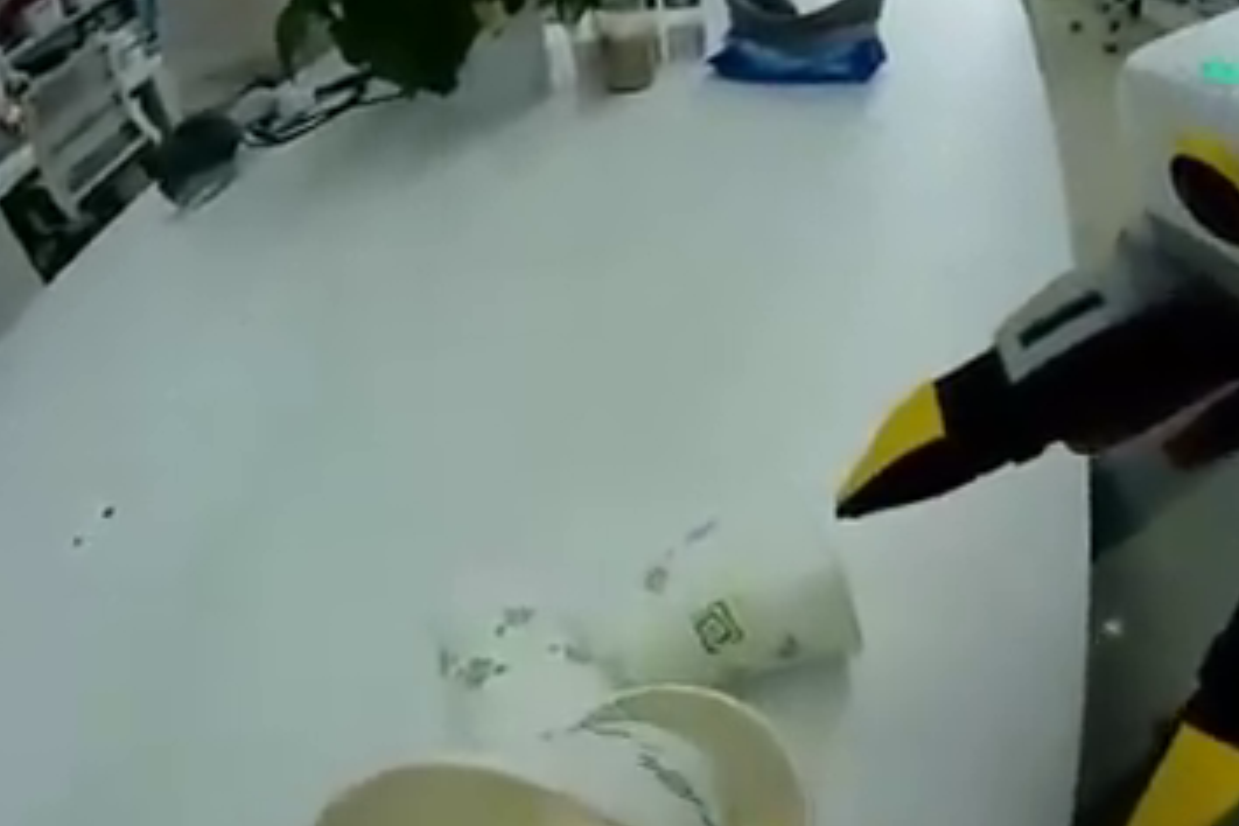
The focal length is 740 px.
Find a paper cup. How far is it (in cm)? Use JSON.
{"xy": [750, 596], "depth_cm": 25.9}
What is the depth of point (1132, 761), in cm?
27.1
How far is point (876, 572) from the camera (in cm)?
32.7
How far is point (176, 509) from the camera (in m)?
0.38
